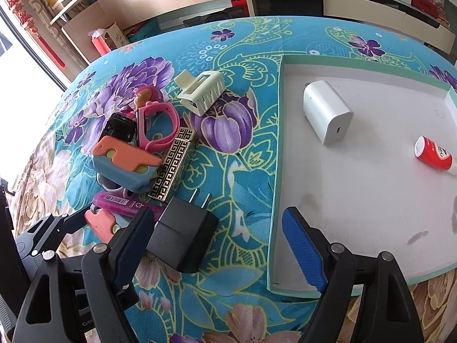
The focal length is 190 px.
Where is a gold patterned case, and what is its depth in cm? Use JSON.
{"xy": [173, 168], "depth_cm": 17.7}
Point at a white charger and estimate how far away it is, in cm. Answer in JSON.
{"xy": [326, 113], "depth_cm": 13.0}
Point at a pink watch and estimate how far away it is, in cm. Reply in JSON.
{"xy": [158, 127], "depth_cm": 22.8}
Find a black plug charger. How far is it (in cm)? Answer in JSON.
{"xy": [183, 237], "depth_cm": 13.0}
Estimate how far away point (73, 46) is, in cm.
96.6
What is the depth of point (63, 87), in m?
1.180
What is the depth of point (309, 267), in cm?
7.1
